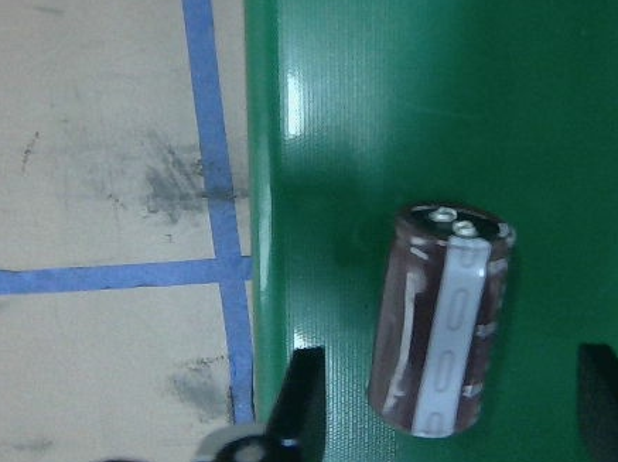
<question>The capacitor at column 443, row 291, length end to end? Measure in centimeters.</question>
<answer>It comes to about 6.1 cm.</answer>
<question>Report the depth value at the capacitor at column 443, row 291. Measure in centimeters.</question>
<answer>Approximately 16.0 cm.</answer>
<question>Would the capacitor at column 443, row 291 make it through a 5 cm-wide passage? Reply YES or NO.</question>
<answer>YES</answer>
